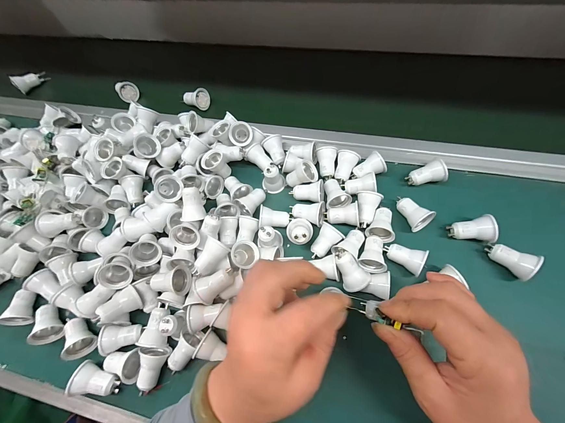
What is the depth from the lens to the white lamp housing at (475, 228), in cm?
29.9
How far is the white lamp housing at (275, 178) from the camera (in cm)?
35.1
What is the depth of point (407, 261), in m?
0.279
